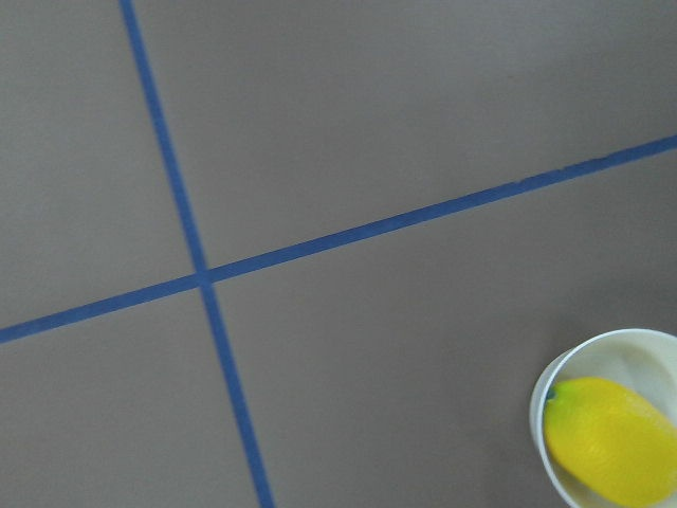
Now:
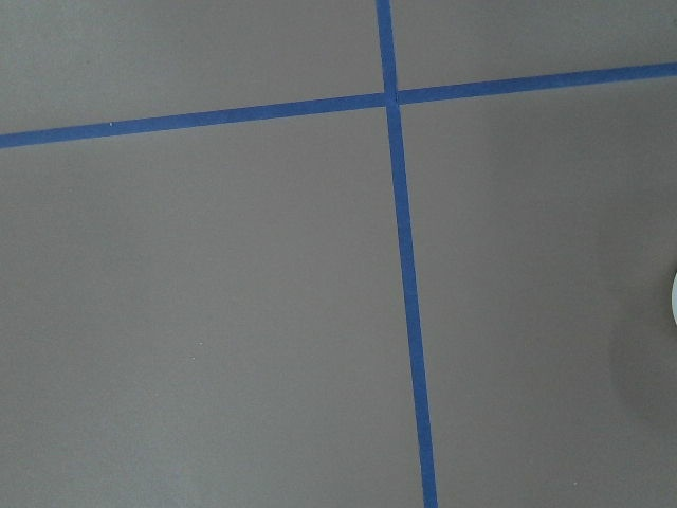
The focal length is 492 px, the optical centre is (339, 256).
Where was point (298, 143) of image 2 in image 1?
[115, 340]
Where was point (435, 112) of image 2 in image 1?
[249, 284]
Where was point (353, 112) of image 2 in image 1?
[167, 299]
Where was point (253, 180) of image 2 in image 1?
[72, 388]
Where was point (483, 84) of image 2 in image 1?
[293, 247]
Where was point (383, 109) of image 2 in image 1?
[197, 290]
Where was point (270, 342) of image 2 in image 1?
out of view
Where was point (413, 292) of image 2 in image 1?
[257, 479]
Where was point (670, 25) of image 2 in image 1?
[462, 160]
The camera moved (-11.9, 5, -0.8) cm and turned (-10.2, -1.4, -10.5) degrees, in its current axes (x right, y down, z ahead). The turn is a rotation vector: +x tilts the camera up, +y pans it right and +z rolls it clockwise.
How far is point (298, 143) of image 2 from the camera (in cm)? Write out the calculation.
Match in image 1: (115, 340)
Lens distortion: small
Without the rotation = (115, 340) rotated by (10.2, 1.4, 10.5) degrees = (127, 211)
Parallax in x = 127 - 298 = -171 px
Pixels from centre = 127 - 339 = -212 px
Depth = (focal length * move right - pixels from centre * move ahead) / parallax = (492 * (-11.9) - (-212) * (-0.8)) / (-171) = (-5854.8 - 169.6) / (-171) = -6024.4 / (-171) = 35.2 cm
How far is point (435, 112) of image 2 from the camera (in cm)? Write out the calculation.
Match in image 1: (249, 284)
Lens distortion: small
Without the rotation = (249, 284) rotated by (10.2, 1.4, 10.5) degrees = (265, 181)
Parallax in x = 265 - 435 = -170 px
Pixels from centre = 265 - 339 = -74 px
Depth = (focal length * move right - pixels from centre * move ahead) / parallax = (492 * (-11.9) - (-74) * (-0.8)) / (-170) = (-5854.8 - 59.2) / (-170) = -5914 / (-170) = 34.8 cm
